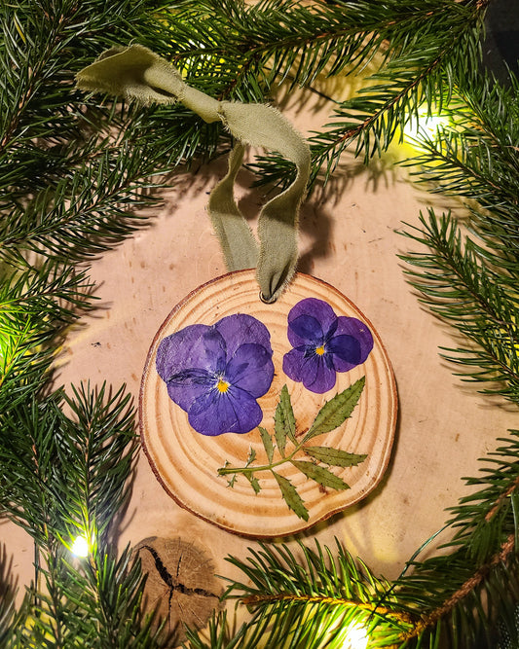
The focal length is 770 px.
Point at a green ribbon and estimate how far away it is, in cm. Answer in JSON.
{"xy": [246, 130], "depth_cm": 25.1}
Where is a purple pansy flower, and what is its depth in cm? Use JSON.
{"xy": [218, 373], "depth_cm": 27.0}
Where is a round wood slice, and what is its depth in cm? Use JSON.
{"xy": [211, 453], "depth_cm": 26.5}
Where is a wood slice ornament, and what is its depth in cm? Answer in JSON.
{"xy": [266, 402], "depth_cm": 26.9}
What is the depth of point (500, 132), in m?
0.253
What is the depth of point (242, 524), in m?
0.258
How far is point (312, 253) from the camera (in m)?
0.290
